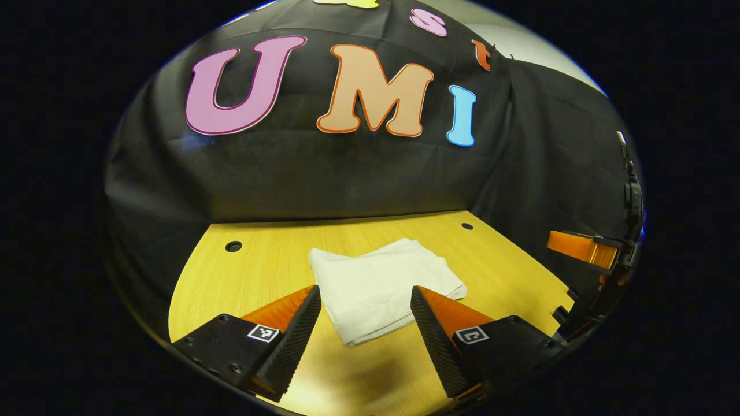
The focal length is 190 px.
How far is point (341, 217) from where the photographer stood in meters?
0.597

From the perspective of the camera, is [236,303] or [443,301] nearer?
[443,301]

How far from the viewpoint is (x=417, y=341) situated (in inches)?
10.18

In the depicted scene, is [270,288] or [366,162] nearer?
[270,288]

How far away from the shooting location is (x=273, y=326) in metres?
0.077

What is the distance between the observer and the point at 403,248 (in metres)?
0.477

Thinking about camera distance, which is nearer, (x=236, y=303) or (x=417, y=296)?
(x=417, y=296)

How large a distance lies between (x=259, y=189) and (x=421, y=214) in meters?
0.590

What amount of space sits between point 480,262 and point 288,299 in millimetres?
564

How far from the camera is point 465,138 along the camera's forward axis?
1.751 ft

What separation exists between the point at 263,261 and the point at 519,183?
1033 mm

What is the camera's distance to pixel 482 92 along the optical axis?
1.436 ft

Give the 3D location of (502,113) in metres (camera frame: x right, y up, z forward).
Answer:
(0.562, 0.471, 0.524)

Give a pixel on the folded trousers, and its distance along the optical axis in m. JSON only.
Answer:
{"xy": [381, 286], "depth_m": 0.337}

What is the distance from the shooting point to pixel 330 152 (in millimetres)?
424

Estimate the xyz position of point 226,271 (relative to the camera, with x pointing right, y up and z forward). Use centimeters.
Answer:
(-34.5, -16.6, 32.5)

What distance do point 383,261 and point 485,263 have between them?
1.177ft

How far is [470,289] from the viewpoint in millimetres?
392
